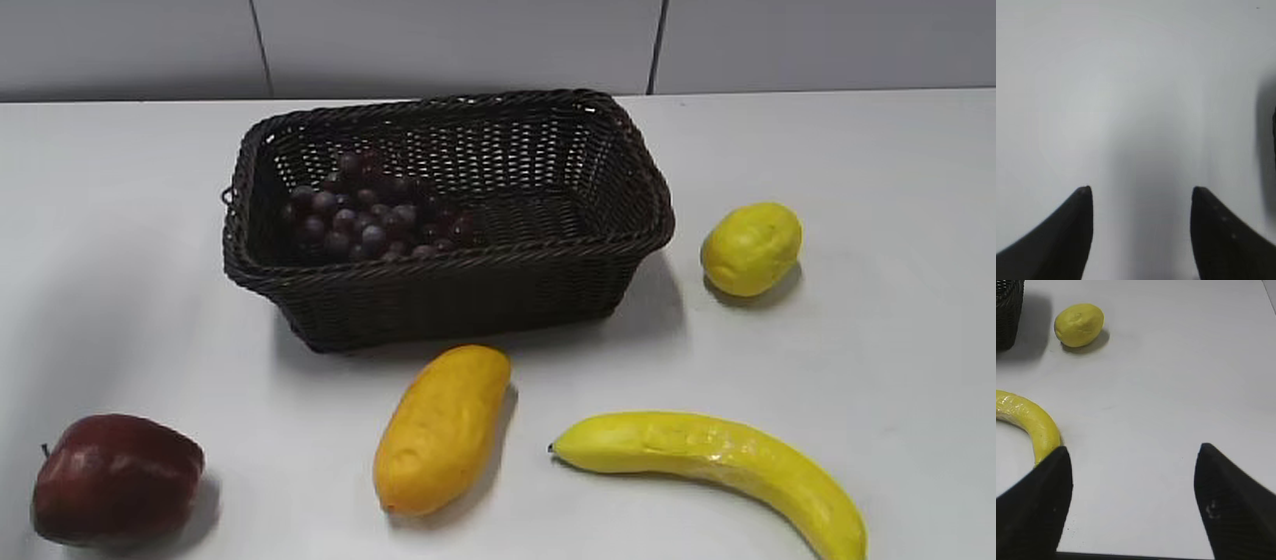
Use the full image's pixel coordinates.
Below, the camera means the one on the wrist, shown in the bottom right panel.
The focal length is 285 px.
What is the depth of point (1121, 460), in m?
0.377
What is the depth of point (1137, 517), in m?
0.333
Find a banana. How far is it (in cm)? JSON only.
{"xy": [1012, 417], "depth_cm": 37.5}
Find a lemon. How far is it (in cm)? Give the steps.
Location: (1079, 324)
Opposite edges: (1054, 325), (1103, 325)
Size in pixels = 1103 - 1054 = 49 px
True size ≈ 8.2 cm
Depth = focal length × true size / size in pixels = 285 × 8.2 / 49 = 47.7 cm
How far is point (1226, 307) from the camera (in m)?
0.608
